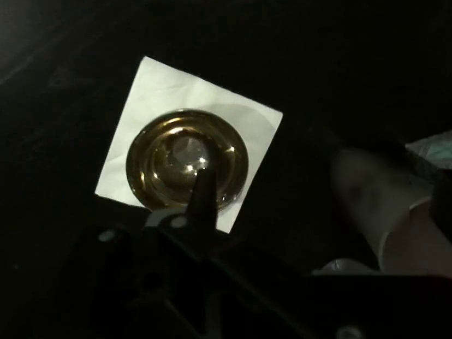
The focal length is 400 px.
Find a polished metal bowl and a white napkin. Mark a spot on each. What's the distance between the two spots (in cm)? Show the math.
Polished metal bowl: at (187, 141), depth ≈ 43.0 cm
White napkin: at (168, 89), depth ≈ 42.9 cm
Difference in the image plane ≈ 5.9 cm
Depth difference = 43.0 - 42.9 = 0.1 cm
Distance = √(difference in the image plane² + depth difference²) = √(5.9² + 0.1²) = 5.9 cm
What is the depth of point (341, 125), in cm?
47.8
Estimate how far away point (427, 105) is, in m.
0.489
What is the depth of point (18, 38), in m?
0.395
